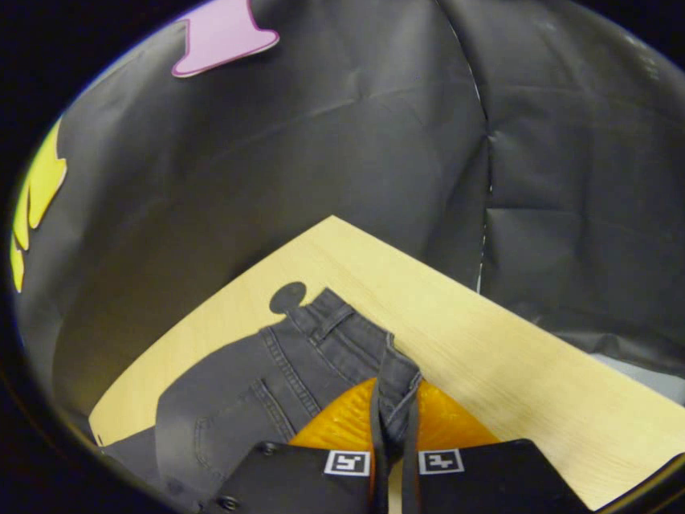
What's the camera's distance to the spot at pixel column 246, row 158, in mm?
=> 329
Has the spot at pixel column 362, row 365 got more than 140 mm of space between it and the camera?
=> yes
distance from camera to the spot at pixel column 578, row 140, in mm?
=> 316
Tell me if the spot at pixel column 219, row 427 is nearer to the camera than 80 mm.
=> no
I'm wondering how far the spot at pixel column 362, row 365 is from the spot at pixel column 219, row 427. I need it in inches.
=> 6.5
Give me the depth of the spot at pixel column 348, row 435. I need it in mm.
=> 77
